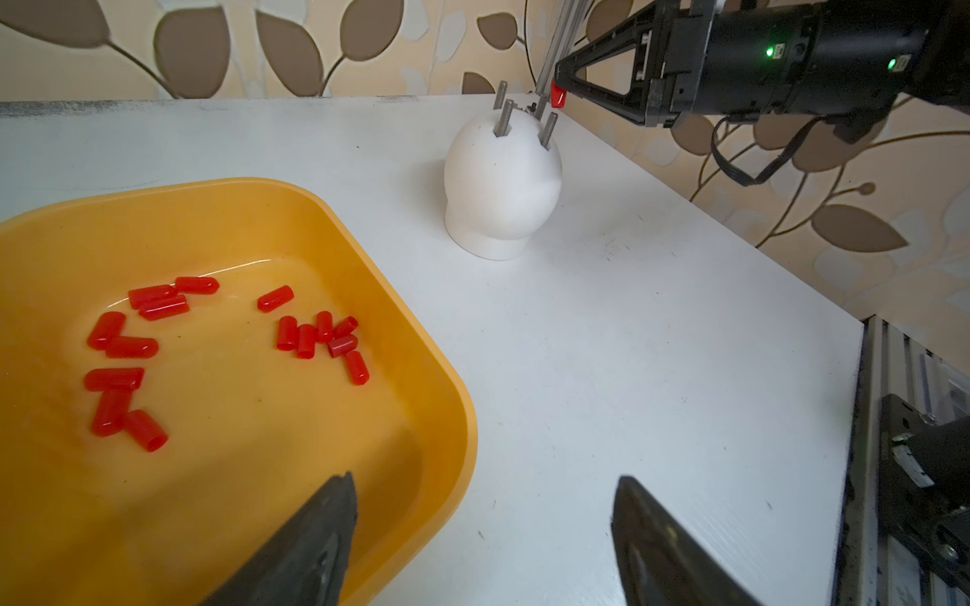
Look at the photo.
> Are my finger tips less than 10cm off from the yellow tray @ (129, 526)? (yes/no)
no
